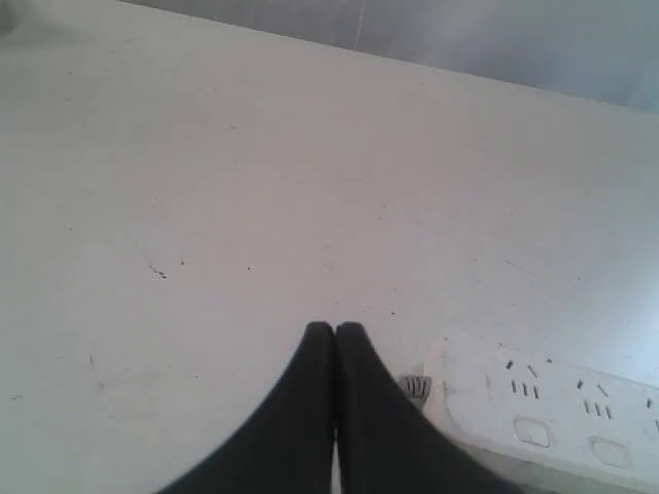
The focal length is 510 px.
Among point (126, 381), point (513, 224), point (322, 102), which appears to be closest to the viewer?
point (126, 381)

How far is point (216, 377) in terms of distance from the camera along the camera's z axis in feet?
0.853

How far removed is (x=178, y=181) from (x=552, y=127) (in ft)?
1.599

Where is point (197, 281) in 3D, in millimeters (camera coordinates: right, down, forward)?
(-79, 35, 308)

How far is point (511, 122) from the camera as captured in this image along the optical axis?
0.630 metres

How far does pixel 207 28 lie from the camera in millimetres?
642

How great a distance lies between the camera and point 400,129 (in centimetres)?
54.2

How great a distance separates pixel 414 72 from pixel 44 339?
0.574 meters

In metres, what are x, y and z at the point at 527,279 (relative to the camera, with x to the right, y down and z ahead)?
(0.152, 0.042, 0.386)

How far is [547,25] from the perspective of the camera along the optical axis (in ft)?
2.218

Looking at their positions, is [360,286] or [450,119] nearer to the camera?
[360,286]

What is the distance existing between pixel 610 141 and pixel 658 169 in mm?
67

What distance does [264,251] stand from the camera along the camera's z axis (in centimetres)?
34.2

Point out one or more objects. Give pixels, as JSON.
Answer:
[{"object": "power strip", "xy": [545, 406]}]

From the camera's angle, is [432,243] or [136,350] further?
[432,243]

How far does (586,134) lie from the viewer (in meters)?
0.656

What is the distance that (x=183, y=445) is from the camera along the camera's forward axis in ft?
0.752

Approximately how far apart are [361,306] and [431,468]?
26.1 cm
